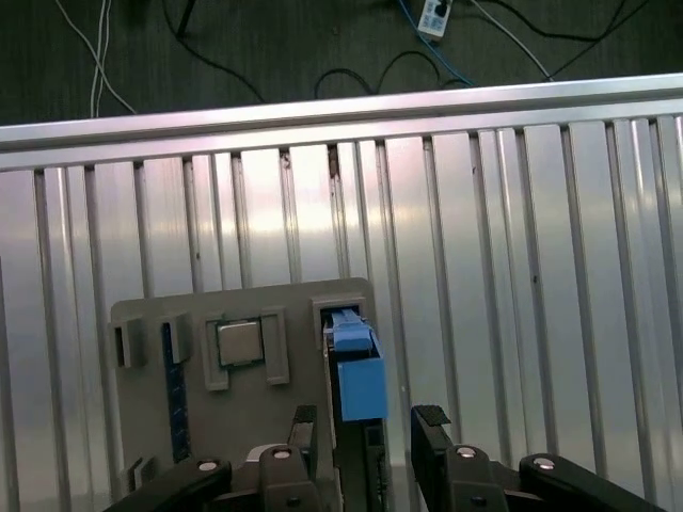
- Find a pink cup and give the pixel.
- The camera can't see the pink cup from here.
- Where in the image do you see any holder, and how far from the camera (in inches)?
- x=144, y=417, 13.0 inches
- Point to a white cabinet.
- I'd need a view that shows the white cabinet, and this one doesn't.
